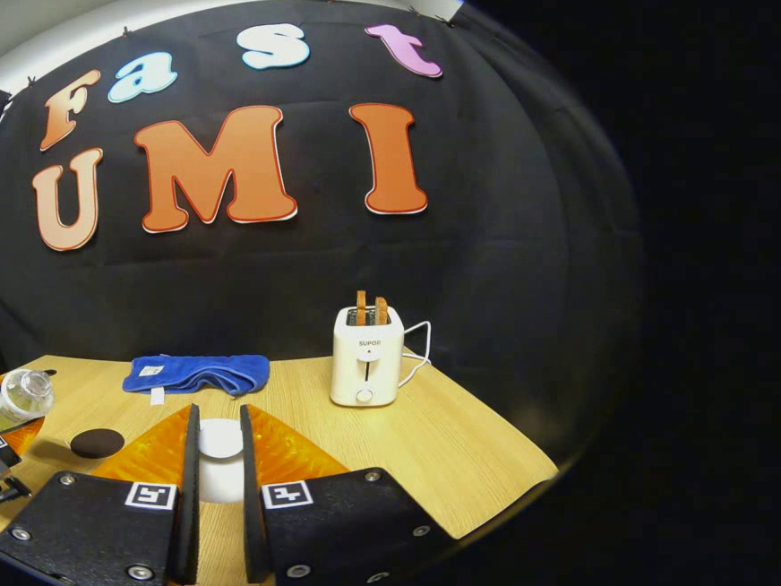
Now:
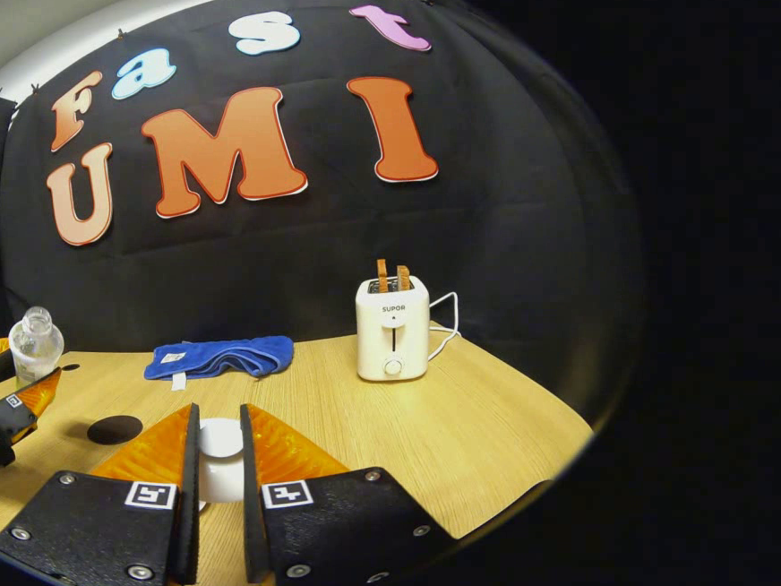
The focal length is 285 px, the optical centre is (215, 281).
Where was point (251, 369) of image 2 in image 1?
[228, 388]
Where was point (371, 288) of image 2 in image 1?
[349, 317]
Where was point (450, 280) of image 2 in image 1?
[425, 309]
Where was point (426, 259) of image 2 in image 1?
[405, 289]
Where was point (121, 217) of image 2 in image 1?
[106, 226]
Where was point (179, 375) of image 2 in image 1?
[157, 390]
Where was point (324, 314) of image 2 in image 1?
[301, 335]
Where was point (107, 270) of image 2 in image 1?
[89, 278]
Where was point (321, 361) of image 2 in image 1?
[296, 383]
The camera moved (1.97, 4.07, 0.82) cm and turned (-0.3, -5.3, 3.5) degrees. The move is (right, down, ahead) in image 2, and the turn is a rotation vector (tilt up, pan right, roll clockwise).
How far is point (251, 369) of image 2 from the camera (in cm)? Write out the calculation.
In image 1: (228, 388)
Lens distortion: too large to triangulate
Depth ~ 49.4 cm
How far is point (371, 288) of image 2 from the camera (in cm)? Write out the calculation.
In image 1: (349, 317)
Lens distortion: too large to triangulate
Depth ~ 44.6 cm
